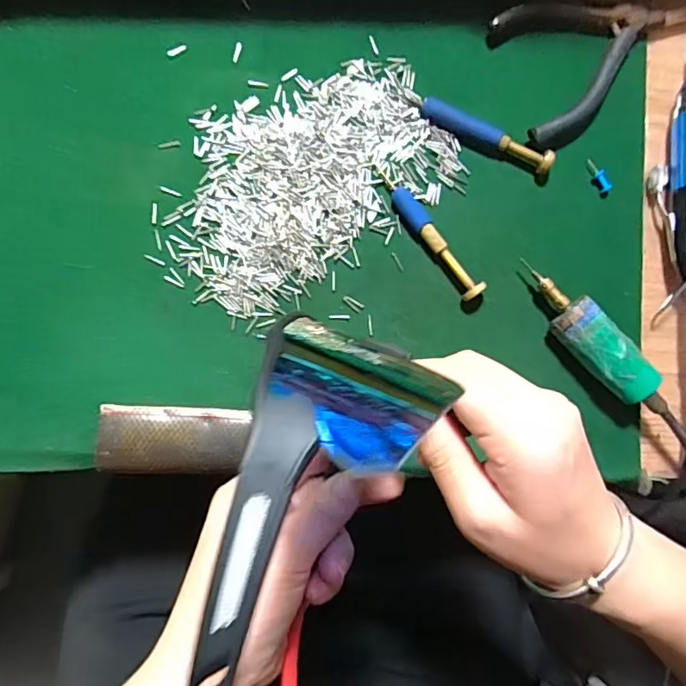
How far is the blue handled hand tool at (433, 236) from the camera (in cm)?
32.1
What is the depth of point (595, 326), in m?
0.306
